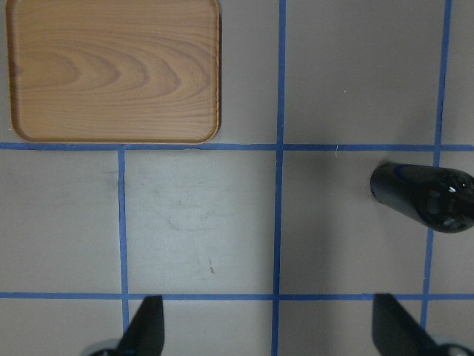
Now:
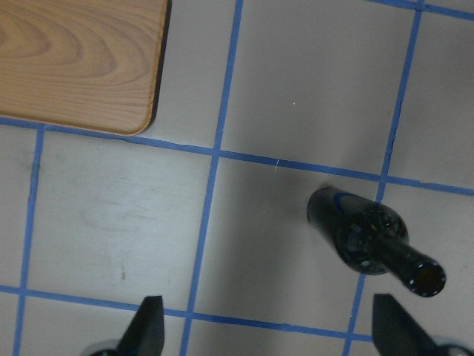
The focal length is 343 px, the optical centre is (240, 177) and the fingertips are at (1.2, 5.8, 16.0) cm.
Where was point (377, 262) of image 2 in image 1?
[462, 219]
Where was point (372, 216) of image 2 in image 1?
[447, 181]
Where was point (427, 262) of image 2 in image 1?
out of view
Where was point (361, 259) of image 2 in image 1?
[444, 219]
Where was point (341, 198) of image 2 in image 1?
[401, 170]
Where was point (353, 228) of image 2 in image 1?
[431, 194]
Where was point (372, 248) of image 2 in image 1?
[456, 208]
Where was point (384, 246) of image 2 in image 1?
[468, 204]
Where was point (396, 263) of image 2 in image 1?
out of view
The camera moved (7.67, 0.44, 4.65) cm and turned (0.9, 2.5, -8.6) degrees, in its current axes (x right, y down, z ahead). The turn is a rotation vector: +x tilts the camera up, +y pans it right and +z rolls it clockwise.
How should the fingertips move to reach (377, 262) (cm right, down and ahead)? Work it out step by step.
Match in image 1: (462, 219)
Lens distortion: small
With the camera's turn undone = (462, 219) rotated by (-0.9, -2.5, 8.6) degrees = (433, 254)
Parallax in x = 433 − 377 = 56 px
Pixels from centre = 433 − 240 = 193 px
Depth = (focal length × move right − pixels from centre × move ahead) / parallax = (343 × 7.67 − 193 × 4.65) / 56 = (2630.81 − 897.45) / 56 = 1733.36 / 56 = 31.0 cm
Right of the camera = (x − centre x) × depth / focal length = (377 − 240) × 31.0 / 343 = 12.4 cm
Down from the camera = (y − centre y) × depth / focal length = (262 − 177) × 31.0 / 343 = 7.7 cm
Offset = (right, down, depth) − fingertips = (12.4, 7.7, 31.0) − (1.2, 5.8, 16.0) = (11.2, 1.9, 15.0) cm
Between the fingers? no
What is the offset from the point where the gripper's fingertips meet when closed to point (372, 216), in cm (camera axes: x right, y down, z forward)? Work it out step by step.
Match in image 1: (447, 181)
Lens distortion: small
With the camera's turn undone = (447, 181) rotated by (-0.9, -2.5, 8.6) degrees = (424, 215)
Parallax in x = 424 − 372 = 52 px
Pixels from centre = 424 − 240 = 184 px
Depth = (focal length × move right − pixels from centre × move ahead) / parallax = (343 × 7.67 − 184 × 4.65) / 52 = (2630.81 − 855.6) / 52 = 1775.21 / 52 = 34.1 cm
Right of the camera = (x − centre x) × depth / focal length = (372 − 240) × 34.1 / 343 = 13.1 cm
Down from the camera = (y − centre y) × depth / focal length = (216 − 177) × 34.1 / 343 = 3.9 cm
Offset = (right, down, depth) − fingertips = (13.1, 3.9, 34.1) − (1.2, 5.8, 16.0) = (11.9, -1.9, 18.1) cm
Between the fingers? no
